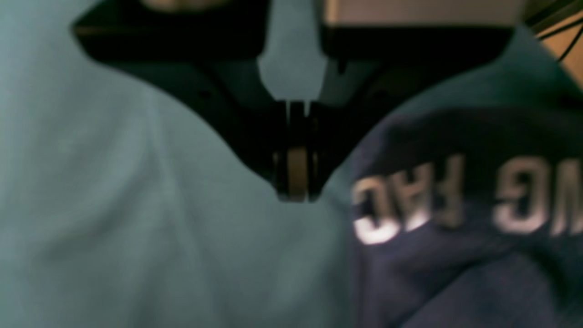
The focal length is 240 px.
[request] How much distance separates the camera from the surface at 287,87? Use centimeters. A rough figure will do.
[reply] Estimated at 18 cm.
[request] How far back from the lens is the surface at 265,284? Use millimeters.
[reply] It's about 189 mm away.
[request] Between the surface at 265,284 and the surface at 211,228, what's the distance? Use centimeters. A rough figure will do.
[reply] Looks like 6 cm.
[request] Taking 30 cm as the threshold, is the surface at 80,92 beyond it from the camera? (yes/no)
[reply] no
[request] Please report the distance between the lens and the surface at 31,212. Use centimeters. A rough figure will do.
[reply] It's about 20 cm away.
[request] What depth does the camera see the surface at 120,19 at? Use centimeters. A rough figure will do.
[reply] The camera is 4 cm from the surface at 120,19.
